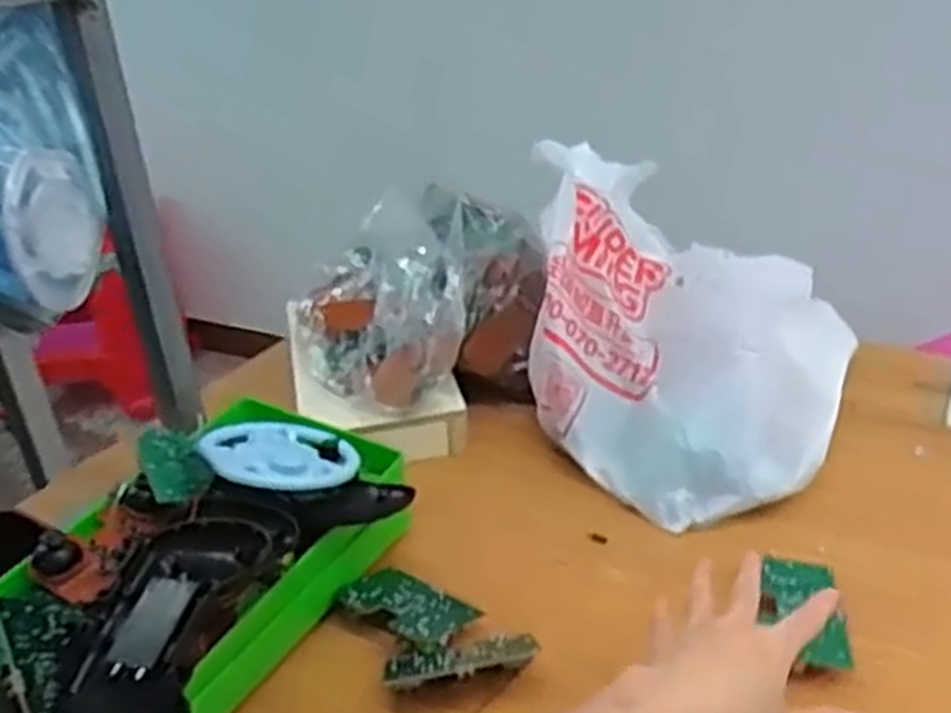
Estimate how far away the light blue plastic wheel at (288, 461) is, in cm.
64.5
